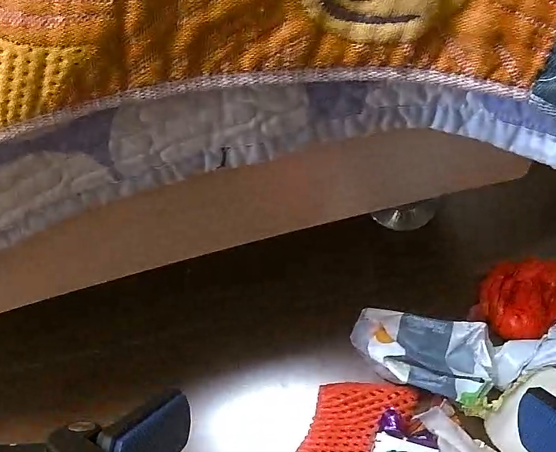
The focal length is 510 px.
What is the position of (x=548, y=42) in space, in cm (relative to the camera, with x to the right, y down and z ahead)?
(10.0, -7.3, 17.2)

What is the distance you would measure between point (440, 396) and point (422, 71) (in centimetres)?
27.5

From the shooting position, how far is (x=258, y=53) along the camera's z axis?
0.179 meters

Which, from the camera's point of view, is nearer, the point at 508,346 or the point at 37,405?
the point at 508,346

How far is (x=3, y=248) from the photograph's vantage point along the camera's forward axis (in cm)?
24.6

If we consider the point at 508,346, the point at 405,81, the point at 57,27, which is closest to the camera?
the point at 57,27

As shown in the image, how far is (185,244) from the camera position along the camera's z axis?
311 millimetres

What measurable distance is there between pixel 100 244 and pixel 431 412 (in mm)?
254

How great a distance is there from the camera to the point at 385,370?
38.4cm

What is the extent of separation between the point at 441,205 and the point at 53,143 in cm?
37.5

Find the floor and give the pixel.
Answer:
[17, 383]

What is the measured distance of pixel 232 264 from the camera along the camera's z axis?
19.46 inches

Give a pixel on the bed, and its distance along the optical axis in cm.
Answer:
[154,19], 16.3 cm

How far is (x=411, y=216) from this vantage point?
0.471 m

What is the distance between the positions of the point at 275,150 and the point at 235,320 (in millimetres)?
267

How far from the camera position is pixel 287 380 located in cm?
44.2

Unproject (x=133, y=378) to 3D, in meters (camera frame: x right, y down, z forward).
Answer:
(-0.141, 0.140, 0.468)

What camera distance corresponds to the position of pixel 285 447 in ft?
1.367

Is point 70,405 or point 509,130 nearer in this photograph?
point 509,130
